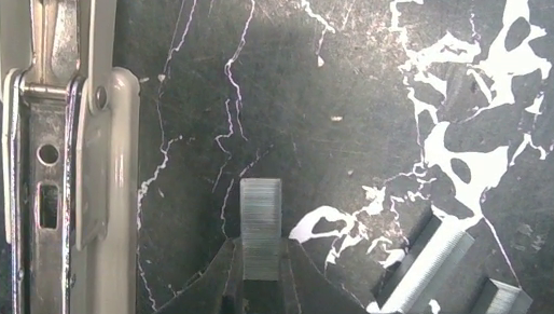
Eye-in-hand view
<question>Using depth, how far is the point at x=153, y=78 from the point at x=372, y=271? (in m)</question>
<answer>About 0.094 m.</answer>
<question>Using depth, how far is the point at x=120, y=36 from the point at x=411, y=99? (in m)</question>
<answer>About 0.089 m.</answer>
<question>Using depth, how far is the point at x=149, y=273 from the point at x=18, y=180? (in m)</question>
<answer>About 0.053 m.</answer>
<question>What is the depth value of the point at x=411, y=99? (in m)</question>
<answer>About 0.144 m.</answer>
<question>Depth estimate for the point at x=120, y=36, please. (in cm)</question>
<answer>About 13.9 cm.</answer>
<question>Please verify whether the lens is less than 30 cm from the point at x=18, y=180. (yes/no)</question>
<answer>Yes.</answer>
